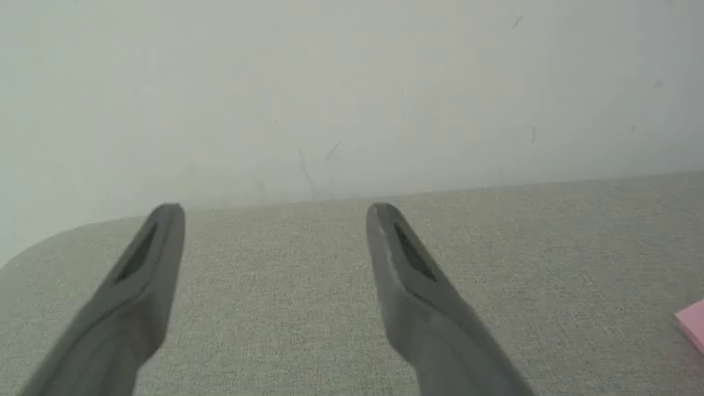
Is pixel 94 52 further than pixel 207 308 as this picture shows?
Yes

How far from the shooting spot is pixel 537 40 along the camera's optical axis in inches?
19.71

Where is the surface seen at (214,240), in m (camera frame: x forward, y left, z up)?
(0.393, 0.117, -0.037)

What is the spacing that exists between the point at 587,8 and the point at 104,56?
1.707 feet

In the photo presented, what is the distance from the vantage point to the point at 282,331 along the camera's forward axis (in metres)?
0.288

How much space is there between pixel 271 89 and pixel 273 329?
313mm

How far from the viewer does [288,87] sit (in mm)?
522

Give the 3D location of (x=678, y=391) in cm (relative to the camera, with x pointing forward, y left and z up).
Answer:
(22.2, -13.9, -8.2)

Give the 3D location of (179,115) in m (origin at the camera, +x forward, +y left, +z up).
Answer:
(0.536, 0.206, 0.098)

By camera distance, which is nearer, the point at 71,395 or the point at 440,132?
the point at 71,395

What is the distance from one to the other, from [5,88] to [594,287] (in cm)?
62.0

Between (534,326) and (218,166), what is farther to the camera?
(218,166)

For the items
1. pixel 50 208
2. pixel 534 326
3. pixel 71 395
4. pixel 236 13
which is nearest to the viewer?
pixel 71 395

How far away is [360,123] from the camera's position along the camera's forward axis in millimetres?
548

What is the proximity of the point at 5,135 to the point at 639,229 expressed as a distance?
0.662m

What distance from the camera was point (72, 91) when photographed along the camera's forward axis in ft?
1.678

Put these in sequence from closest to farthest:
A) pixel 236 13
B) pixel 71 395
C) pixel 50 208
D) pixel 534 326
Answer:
pixel 71 395 < pixel 534 326 < pixel 236 13 < pixel 50 208

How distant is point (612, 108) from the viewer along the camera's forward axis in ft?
1.778

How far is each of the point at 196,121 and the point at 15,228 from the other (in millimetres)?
326

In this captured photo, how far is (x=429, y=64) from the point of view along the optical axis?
512 mm

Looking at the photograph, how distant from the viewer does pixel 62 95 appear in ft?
1.684

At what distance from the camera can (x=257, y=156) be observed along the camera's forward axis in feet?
1.867

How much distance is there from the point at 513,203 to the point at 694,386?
16.7 centimetres
